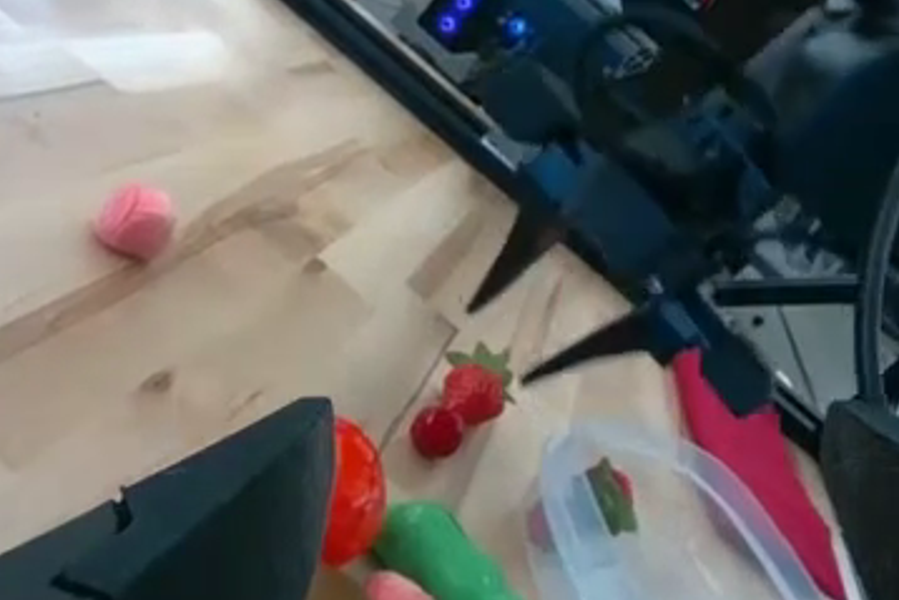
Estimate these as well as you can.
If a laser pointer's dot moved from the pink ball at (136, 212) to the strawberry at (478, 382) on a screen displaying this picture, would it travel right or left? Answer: right
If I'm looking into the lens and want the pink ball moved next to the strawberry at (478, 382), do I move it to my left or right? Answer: left
